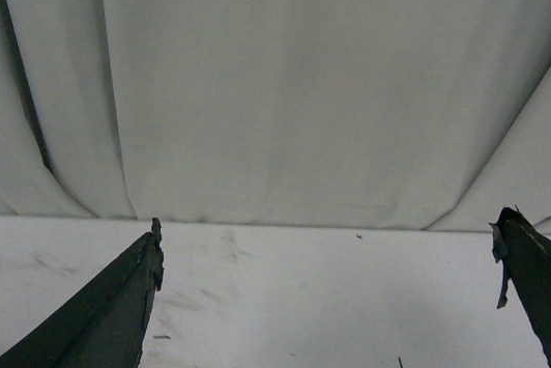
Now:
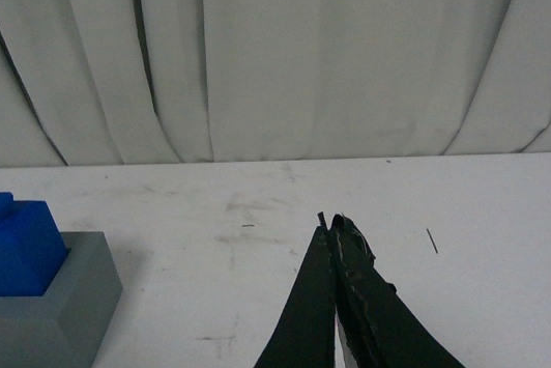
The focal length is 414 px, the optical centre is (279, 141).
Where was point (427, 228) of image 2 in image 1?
[399, 357]
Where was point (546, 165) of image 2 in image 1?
out of view
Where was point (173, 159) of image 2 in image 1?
[83, 214]
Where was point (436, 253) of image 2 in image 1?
out of view
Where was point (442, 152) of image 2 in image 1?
[426, 227]
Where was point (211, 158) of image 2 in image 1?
[134, 215]
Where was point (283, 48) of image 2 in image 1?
[227, 101]
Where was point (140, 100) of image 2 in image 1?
[22, 151]
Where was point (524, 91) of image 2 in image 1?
[541, 177]
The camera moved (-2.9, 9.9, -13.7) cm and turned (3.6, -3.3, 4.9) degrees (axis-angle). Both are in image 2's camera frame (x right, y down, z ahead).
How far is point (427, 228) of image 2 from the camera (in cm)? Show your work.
In image 1: (399, 357)
Lens distortion: small
With the camera's turn undone = (399, 357) rotated by (-3.6, 3.3, -4.9) degrees = (450, 383)
Shift in y = 383 - 228 = 155 px
Pixels from centre = 383 - 141 = 242 px
Depth = (focal length * move down - pixels from centre * move ahead) / shift = (414 * 9.9 - 242 * (-13.7)) / 155 = (4098.6 - (-3315.4)) / 155 = 7414 / 155 = 47.8 cm
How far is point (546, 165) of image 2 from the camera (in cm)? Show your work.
In image 1: out of view, so can't triangulate
Depth ≈ 58.1 cm
